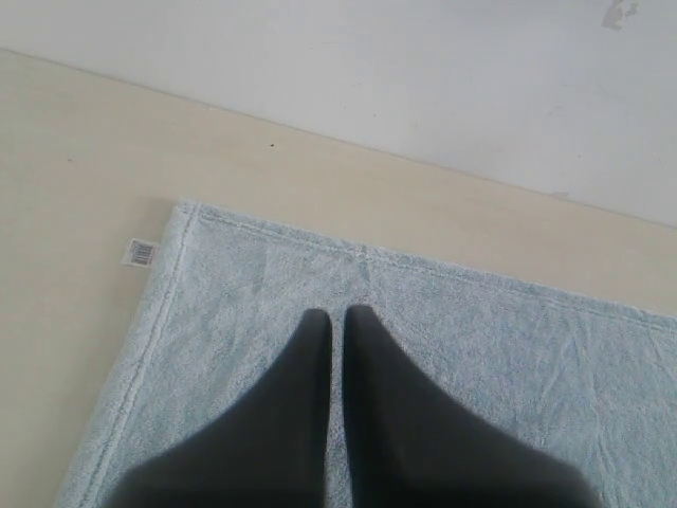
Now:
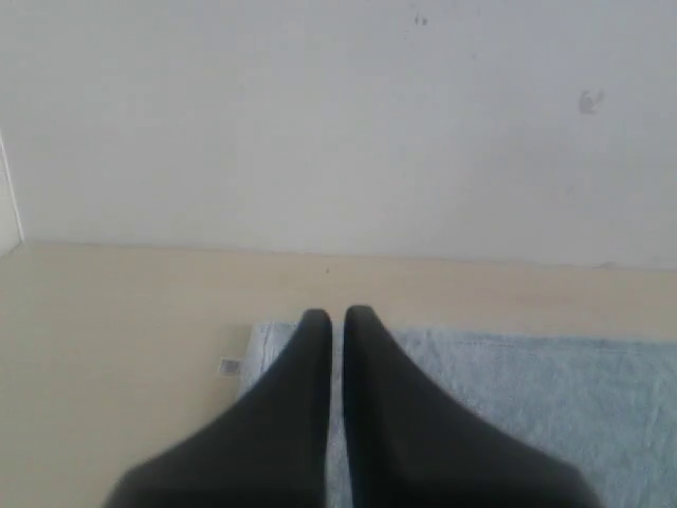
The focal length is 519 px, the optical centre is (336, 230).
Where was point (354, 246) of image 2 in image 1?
[307, 119]
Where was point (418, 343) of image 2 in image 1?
[350, 259]
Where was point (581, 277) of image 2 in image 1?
[530, 204]
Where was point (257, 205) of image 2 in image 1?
[200, 47]
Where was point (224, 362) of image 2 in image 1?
[134, 245]
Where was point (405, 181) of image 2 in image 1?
[380, 61]
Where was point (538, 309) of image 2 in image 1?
[480, 236]
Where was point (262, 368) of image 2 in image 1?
[179, 265]
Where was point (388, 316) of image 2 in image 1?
[326, 218]
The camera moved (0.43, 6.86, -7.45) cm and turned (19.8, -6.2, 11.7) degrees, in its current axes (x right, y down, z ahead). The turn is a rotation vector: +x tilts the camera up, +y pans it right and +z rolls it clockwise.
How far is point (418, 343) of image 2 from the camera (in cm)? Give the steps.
Same point in image 1: (350, 259)
Lens distortion: small
With the camera's turn undone = (350, 259) rotated by (-19.8, 6.2, -11.7) degrees = (436, 440)
Disparity in y = 440 − 343 = 97 px
Pixels from centre = 440 − 230 = 210 px
Depth = (focal length × move down − pixels from centre × move ahead) ÷ disparity = (519 × 6.86 − 210 × (-7.45)) ÷ 97 = (3560.34 − (-1564.5)) ÷ 97 = 5124.84 ÷ 97 = 52.8 cm
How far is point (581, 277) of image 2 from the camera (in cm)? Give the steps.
Same point in image 1: (530, 204)
Lens distortion: small
With the camera's turn undone = (530, 204) rotated by (-19.8, 6.2, -11.7) degrees = (613, 341)
Disparity in y = 341 − 277 = 64 px
Pixels from centre = 341 − 230 = 111 px
Depth = (focal length × move down − pixels from centre × move ahead) ÷ disparity = (519 × 6.86 − 111 × (-7.45)) ÷ 64 = (3560.34 − (-826.95)) ÷ 64 = 4387.29 ÷ 64 = 68.6 cm
